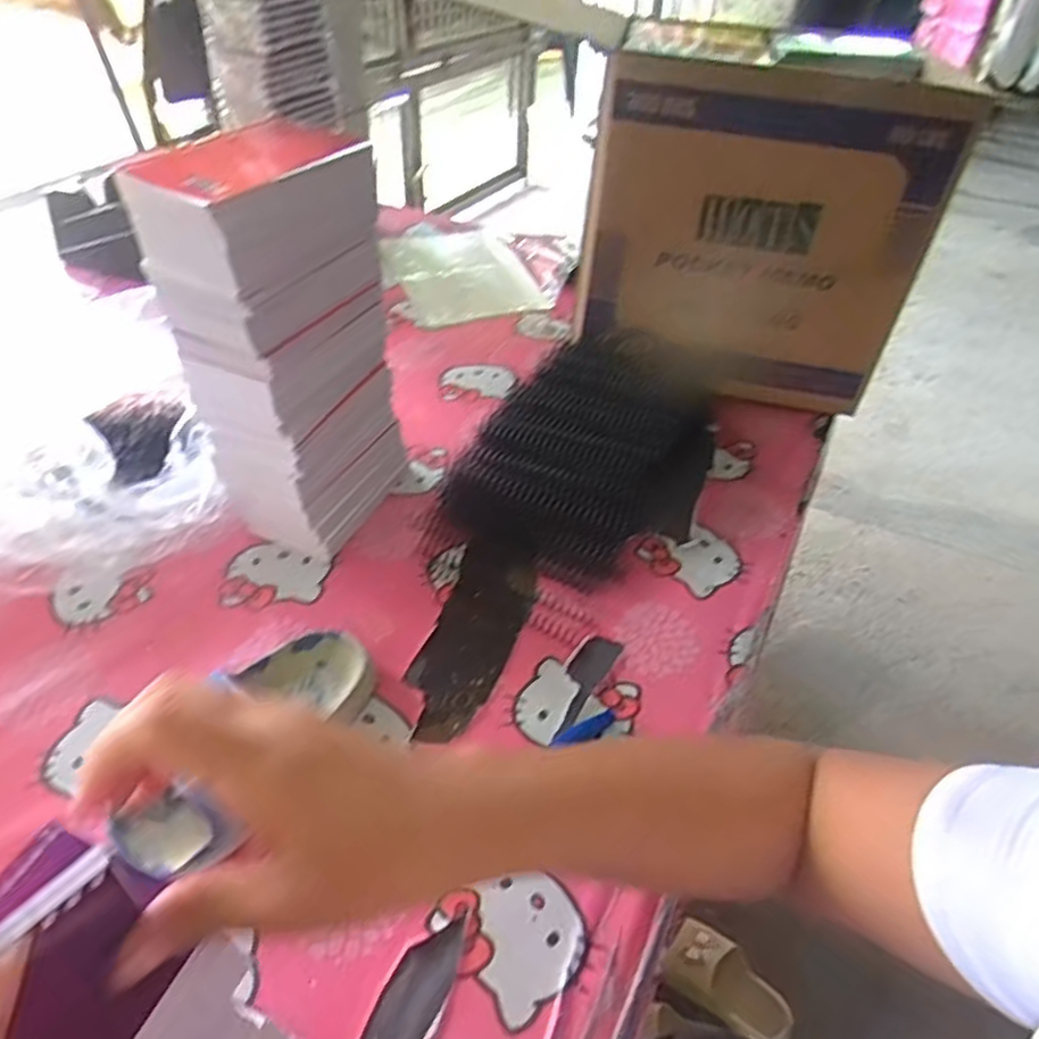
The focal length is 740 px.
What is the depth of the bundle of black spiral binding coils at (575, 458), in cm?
65.8
